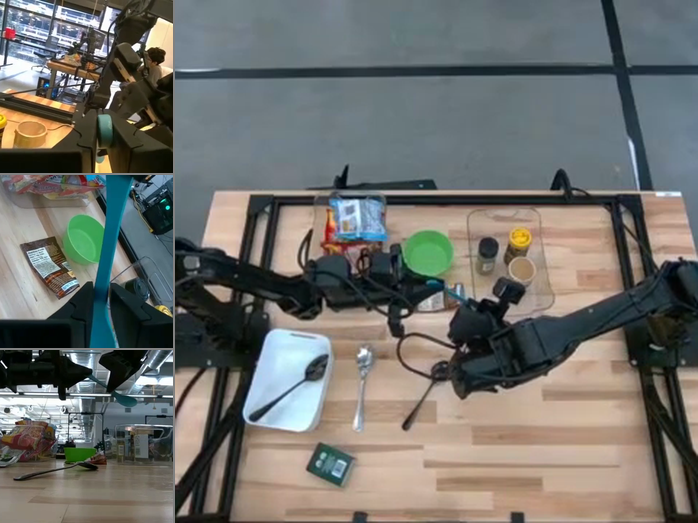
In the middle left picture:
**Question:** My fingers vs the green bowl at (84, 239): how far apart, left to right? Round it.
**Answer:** left 2 cm

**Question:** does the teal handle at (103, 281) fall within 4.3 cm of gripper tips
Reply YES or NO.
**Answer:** YES

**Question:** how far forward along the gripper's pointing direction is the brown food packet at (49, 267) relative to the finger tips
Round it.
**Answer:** roughly 18 cm

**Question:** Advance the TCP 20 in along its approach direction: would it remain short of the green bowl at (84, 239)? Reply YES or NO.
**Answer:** NO

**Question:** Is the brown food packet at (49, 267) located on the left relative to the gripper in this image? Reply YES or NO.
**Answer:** YES

